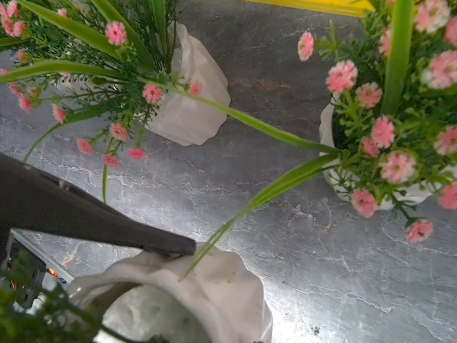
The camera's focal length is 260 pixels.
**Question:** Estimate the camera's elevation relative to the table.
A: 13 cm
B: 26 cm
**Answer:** B

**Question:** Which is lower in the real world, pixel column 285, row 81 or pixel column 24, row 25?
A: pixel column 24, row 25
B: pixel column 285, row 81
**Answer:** B

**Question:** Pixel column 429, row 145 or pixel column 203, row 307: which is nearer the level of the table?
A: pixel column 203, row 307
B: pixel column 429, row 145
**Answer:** B

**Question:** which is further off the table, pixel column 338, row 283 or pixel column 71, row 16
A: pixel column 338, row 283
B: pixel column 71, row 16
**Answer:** B

